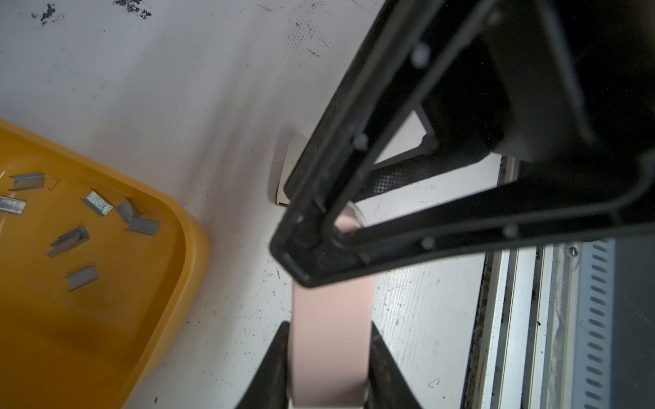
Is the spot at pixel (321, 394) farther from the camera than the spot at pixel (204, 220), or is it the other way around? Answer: spot at pixel (204, 220)
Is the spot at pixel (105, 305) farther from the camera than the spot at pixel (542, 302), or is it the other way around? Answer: spot at pixel (542, 302)
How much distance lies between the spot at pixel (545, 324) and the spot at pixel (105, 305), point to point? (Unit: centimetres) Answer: 43.5
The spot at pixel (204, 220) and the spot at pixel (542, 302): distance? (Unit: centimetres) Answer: 36.8
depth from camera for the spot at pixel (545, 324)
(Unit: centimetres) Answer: 24.2
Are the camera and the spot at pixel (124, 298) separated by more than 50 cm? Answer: no
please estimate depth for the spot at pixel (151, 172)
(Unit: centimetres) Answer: 24.2
